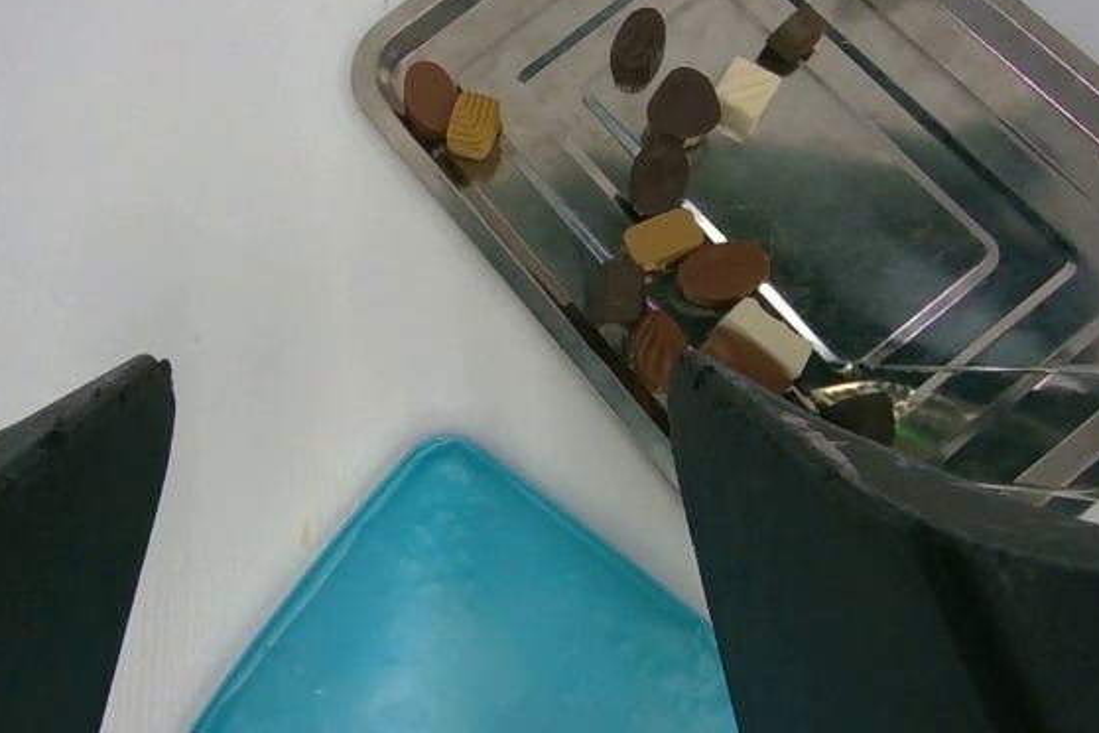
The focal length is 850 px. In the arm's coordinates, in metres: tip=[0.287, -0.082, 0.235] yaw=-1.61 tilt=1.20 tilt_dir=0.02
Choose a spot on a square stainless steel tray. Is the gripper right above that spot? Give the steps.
Square stainless steel tray: pixel (987, 211)
Spot straight below the gripper: (497, 465)
Error right in the image ≈ 0.213 m
Error up in the image ≈ 0.101 m
Image right, in the arm's axes = (cos(yaw), sin(yaw)) = (cos(-1.61), sin(-1.61)) = (-0.039, -0.999)
Image up, in the arm's axes = (-sin(yaw), cos(yaw)) = (0.999, -0.039)
Move = error right × image right + error up × image up = 0.213 × (-0.039, -0.999) + 0.101 × (0.999, -0.039) = (0.093, -0.217) m
New position = tip + move = (0.287, -0.082) + (0.093, -0.217) = (0.380, -0.299) m
Distance to move = √(0.093² + (-0.217)²) = 0.236 m
Lined up (within 0.02 m)? 0.236 ≥ 0.02, so no
